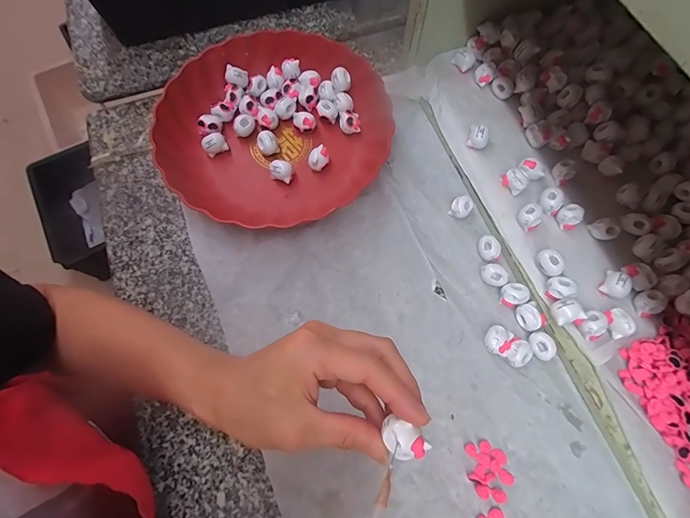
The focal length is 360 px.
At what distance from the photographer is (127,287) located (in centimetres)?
36.7

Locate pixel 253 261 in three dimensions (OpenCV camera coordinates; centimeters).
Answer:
(-9.3, 0.2, 36.4)

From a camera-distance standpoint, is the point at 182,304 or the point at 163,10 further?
the point at 163,10

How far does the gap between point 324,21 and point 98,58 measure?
0.976 feet

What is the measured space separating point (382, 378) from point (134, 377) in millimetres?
197

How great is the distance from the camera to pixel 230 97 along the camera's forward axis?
0.416 meters

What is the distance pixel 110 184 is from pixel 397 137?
13.05 inches

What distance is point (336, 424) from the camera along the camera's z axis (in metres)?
0.205

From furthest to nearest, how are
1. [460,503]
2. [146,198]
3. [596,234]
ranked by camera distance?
[146,198] → [596,234] → [460,503]

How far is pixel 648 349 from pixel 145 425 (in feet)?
1.489

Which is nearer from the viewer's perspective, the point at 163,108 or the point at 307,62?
the point at 163,108

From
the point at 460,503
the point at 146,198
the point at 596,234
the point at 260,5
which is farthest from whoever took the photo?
the point at 260,5

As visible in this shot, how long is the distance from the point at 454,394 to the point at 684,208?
0.973 feet

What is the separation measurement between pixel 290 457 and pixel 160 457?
11.2cm

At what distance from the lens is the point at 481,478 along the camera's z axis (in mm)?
306

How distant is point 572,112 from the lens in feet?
1.280

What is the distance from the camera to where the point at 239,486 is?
312 mm

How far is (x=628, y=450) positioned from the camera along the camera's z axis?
304 millimetres

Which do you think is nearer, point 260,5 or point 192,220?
point 192,220

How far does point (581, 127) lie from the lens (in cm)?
38.3

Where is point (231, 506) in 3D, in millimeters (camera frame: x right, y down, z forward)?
(-94, 205, 308)

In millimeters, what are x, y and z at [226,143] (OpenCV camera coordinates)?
(-134, -131, 401)

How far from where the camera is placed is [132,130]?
42.8 cm
